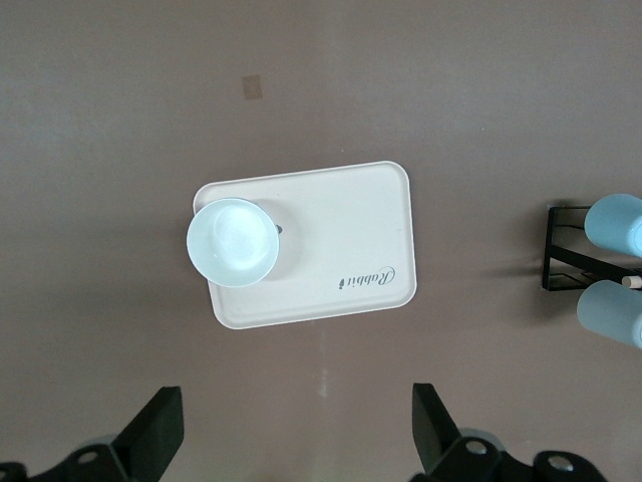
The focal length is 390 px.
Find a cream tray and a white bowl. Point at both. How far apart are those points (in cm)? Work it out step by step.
Cream tray: at (341, 231), depth: about 57.3 cm
White bowl: at (233, 242), depth: about 54.9 cm
Difference across the image: about 15.5 cm
Depth difference = 57.3 - 54.9 = 2.4 cm
Distance = sqrt(difference across the image^2 + depth difference^2) = sqrt(15.5^2 + 2.4^2) = 15.7 cm
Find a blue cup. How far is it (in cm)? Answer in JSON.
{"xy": [617, 224], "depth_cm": 46.7}
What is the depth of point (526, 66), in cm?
53.9
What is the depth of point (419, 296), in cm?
60.4
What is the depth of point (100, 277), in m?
0.57
